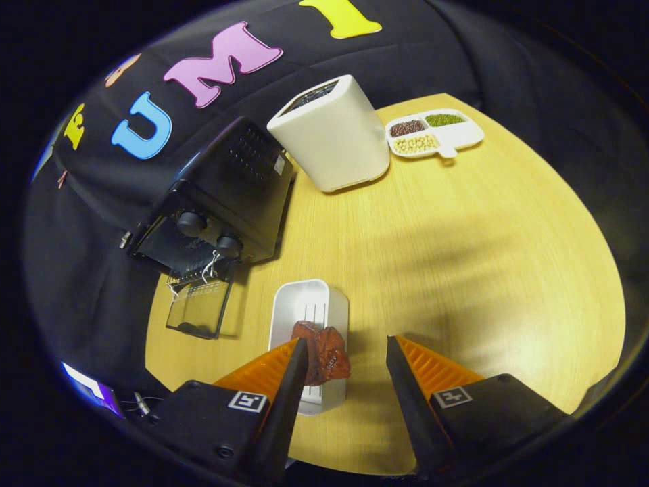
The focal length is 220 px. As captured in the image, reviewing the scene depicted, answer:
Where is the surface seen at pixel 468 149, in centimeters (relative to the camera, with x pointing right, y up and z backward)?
(21.2, 16.7, -25.4)

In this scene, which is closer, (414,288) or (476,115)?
(414,288)

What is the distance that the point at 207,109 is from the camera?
527mm

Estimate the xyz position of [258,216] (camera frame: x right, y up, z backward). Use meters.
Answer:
(-0.096, 0.046, -0.310)

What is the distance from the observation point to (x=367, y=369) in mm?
180

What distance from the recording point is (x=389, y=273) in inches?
8.97

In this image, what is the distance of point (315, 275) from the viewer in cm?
28.1

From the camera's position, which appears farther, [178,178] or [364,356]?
[178,178]

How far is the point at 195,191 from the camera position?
223 millimetres

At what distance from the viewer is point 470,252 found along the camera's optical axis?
0.188 metres

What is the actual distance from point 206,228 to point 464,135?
0.400 meters

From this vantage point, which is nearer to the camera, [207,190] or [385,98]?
[207,190]

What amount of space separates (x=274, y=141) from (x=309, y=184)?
13.0 cm

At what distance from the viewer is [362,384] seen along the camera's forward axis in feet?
0.566

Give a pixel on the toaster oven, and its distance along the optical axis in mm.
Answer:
[222, 196], 256 mm

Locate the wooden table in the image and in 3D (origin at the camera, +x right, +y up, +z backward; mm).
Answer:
[478, 270], at (147, -29, -173)

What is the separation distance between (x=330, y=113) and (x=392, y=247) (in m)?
0.195

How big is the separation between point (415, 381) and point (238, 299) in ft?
1.059

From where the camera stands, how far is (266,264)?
346mm
